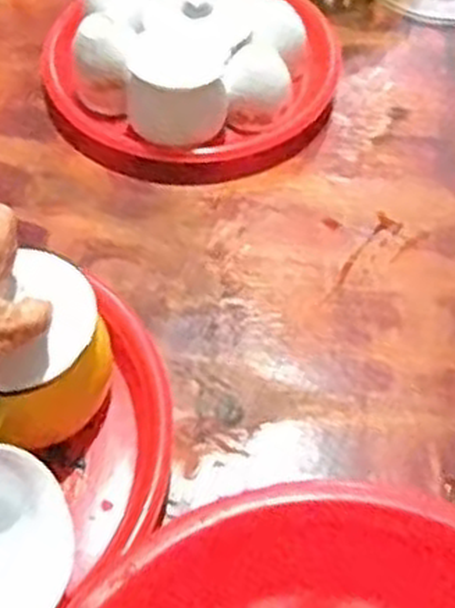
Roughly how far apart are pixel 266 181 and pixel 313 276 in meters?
0.084

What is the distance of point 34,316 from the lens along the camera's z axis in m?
0.419

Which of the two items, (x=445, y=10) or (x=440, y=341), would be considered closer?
(x=440, y=341)

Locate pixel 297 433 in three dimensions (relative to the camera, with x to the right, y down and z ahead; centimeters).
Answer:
(4.0, 7.3, 53.4)

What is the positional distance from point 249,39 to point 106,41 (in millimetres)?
109

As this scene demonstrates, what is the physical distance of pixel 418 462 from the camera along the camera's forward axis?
518mm

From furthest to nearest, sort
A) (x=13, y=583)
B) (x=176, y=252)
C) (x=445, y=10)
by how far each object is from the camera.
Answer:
(x=445, y=10), (x=176, y=252), (x=13, y=583)

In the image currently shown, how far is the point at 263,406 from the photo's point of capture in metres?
0.543

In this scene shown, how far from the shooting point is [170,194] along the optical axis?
0.622 metres

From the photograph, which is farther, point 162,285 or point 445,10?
point 445,10

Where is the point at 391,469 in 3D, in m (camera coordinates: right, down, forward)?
(0.090, 0.089, 0.516)

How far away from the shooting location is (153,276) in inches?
23.05

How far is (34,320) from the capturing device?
1.374 feet

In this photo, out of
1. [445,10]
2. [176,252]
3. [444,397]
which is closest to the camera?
[444,397]

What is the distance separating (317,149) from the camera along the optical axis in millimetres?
653

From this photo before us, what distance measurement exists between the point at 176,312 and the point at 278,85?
7.65 inches

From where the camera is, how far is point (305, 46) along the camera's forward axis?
0.666 meters

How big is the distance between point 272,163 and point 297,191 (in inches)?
1.23

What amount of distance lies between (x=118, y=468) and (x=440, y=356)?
20.4cm

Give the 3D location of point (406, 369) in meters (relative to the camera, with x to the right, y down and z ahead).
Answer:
(0.108, 0.038, 0.554)

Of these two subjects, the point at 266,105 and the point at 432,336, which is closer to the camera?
the point at 432,336

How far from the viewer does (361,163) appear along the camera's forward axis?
0.647 meters

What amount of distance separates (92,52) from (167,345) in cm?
22.4
